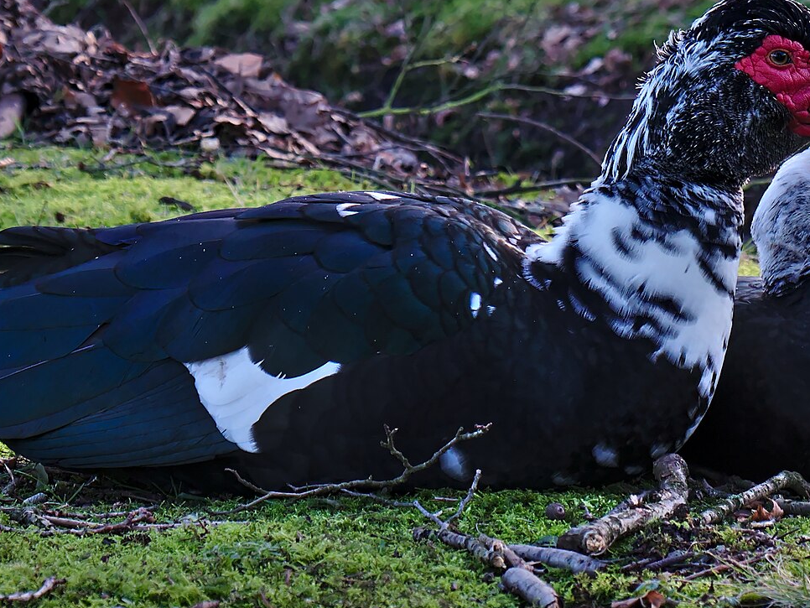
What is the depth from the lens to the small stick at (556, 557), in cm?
324.0
